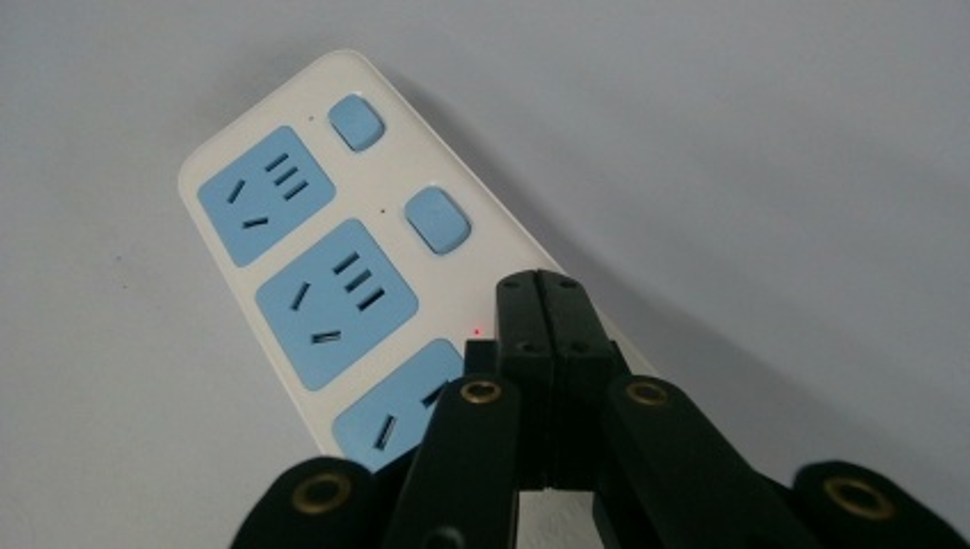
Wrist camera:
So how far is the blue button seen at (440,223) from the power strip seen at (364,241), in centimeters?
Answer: 2.0 centimeters
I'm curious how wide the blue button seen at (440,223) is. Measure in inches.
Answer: 0.5 inches
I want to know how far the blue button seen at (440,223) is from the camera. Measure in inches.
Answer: 4.9 inches
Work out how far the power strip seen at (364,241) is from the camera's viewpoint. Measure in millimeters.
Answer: 128 millimeters
